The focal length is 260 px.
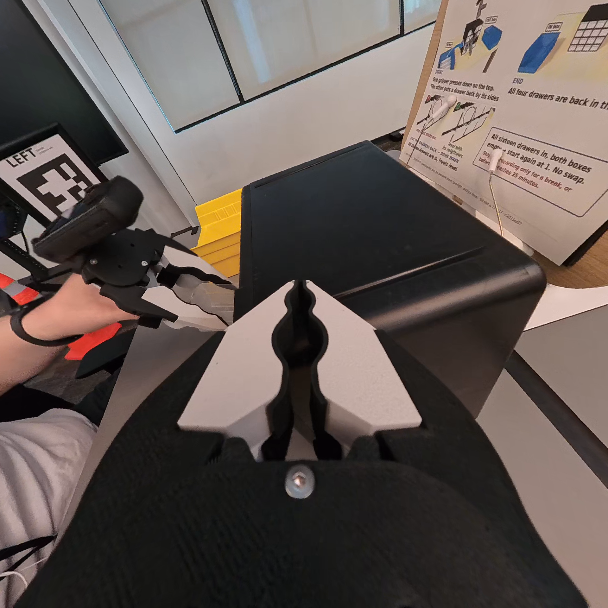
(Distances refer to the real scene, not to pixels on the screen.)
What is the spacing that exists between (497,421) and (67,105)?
1742 millimetres

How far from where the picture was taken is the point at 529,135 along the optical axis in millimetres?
216

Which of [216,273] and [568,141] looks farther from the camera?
[216,273]

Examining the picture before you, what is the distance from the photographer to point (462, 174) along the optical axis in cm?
28.5

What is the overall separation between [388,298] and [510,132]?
23.0 cm

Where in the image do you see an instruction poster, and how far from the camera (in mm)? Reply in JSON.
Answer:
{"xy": [513, 115], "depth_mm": 228}

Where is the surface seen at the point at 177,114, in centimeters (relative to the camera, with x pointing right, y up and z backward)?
(-116.1, 174.6, -234.6)

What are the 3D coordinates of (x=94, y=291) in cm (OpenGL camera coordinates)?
(-23.0, 1.3, -28.0)

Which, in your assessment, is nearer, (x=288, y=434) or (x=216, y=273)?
(x=288, y=434)

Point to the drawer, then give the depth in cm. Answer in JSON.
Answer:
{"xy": [215, 294], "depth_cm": 33.8}

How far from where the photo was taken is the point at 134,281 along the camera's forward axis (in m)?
0.259

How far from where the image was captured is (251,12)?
2032 mm

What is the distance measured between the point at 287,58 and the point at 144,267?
113.86 inches

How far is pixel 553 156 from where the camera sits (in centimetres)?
20.0

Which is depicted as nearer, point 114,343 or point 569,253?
point 569,253

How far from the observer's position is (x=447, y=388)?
7.3 centimetres

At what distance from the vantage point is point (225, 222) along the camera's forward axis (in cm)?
68.3

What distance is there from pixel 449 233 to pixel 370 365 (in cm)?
11.4

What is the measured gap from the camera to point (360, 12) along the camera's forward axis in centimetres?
214.7
